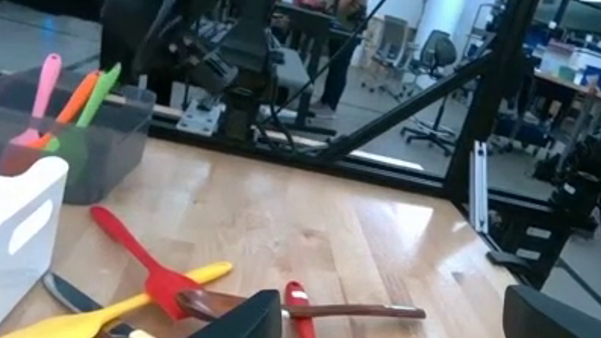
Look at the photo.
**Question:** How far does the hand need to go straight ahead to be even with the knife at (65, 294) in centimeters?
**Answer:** 20.7 cm

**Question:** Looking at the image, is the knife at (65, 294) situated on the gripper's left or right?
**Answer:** Left

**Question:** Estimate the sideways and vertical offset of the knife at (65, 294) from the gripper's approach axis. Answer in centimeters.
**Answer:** 20.7 cm left / 11.2 cm down

